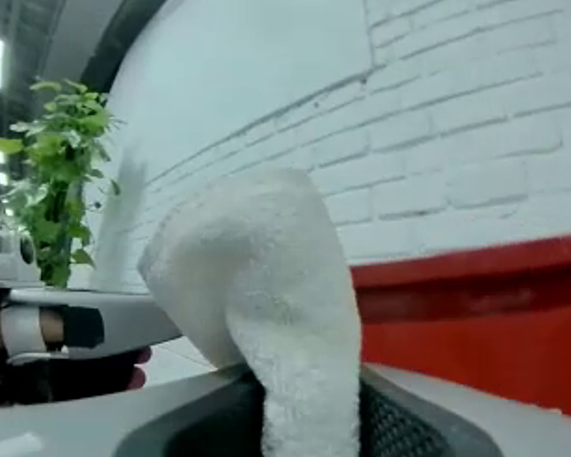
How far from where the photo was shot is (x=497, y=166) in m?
0.330

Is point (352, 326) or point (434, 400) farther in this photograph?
point (352, 326)

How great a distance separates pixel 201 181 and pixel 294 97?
379 millimetres

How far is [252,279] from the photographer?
0.086 m

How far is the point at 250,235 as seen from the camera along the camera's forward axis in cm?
8.3

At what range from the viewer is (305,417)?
0.079 m

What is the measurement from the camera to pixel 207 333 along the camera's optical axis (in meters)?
0.100

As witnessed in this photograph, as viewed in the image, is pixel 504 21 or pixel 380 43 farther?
pixel 380 43

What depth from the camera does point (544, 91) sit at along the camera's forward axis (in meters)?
0.290

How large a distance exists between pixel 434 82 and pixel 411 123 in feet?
0.284

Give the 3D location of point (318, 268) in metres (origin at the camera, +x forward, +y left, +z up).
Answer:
(0.086, -0.010, -0.012)

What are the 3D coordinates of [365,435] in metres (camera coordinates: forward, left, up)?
(0.081, -0.025, -0.070)

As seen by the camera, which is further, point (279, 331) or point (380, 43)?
point (380, 43)

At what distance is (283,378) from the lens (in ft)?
0.264

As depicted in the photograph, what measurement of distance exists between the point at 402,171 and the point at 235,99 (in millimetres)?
587

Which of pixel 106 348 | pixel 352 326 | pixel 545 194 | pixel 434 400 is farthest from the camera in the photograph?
pixel 545 194

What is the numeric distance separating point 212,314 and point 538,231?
39.3 centimetres

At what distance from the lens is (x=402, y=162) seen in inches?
17.09

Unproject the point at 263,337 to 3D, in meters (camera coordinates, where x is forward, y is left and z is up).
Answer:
(0.085, 0.007, -0.033)

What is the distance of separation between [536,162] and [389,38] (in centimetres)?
38.8

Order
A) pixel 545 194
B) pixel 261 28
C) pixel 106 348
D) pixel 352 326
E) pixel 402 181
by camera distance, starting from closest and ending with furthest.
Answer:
1. pixel 352 326
2. pixel 106 348
3. pixel 545 194
4. pixel 402 181
5. pixel 261 28

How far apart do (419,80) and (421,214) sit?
9.78 inches

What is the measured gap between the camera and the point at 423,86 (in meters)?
0.429
